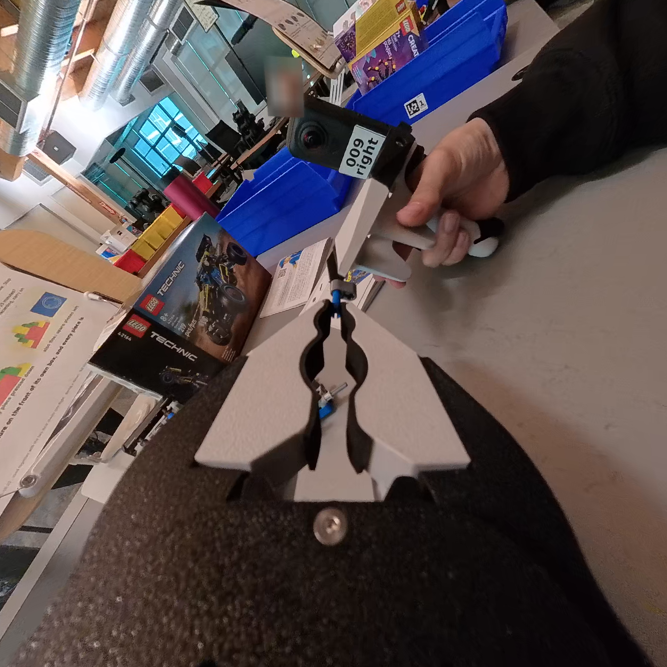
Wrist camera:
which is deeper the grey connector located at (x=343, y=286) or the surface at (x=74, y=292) Farther: the surface at (x=74, y=292)
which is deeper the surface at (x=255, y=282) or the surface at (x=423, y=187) Farther: the surface at (x=255, y=282)
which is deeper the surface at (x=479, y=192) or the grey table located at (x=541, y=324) Farther: the surface at (x=479, y=192)
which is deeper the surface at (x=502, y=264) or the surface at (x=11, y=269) Farther: the surface at (x=11, y=269)
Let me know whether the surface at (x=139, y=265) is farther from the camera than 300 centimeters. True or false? False
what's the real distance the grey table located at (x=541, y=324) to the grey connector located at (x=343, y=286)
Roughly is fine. Roughly 14 centimeters in a straight line.
